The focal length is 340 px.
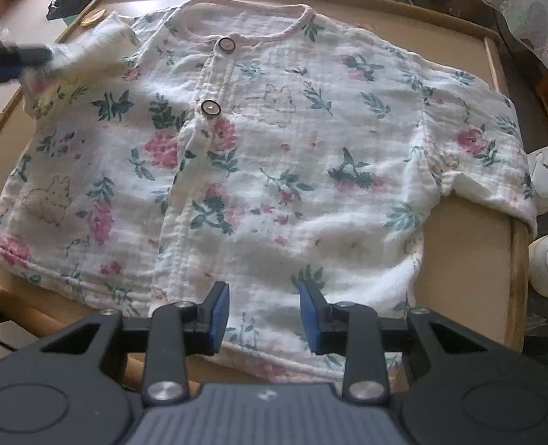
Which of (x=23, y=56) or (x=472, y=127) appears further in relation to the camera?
(x=472, y=127)

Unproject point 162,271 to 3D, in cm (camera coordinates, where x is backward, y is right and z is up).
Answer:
(-19.3, -6.5, -2.9)

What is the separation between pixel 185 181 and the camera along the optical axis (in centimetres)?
21.4

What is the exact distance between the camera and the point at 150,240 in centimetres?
20.3

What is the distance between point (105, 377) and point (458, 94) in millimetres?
281

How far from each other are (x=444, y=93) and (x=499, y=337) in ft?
0.598

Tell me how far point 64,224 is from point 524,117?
109.0 centimetres

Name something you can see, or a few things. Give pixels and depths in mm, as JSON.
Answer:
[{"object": "wooden tabletop", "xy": [469, 277], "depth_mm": 192}, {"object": "floral shirt", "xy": [270, 157], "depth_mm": 223}]

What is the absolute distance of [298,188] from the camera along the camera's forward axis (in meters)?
0.214

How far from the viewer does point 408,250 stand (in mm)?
194

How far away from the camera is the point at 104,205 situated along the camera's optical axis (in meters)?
0.208

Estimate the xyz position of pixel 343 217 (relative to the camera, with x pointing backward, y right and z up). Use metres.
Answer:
(-0.204, 0.042, 0.003)

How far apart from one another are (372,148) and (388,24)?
163mm

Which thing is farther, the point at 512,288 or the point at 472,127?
the point at 472,127

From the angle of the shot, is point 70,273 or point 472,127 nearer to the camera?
point 70,273

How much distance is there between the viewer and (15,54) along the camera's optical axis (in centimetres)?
14.6

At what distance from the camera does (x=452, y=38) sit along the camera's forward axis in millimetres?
277

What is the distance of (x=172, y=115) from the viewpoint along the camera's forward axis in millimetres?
238
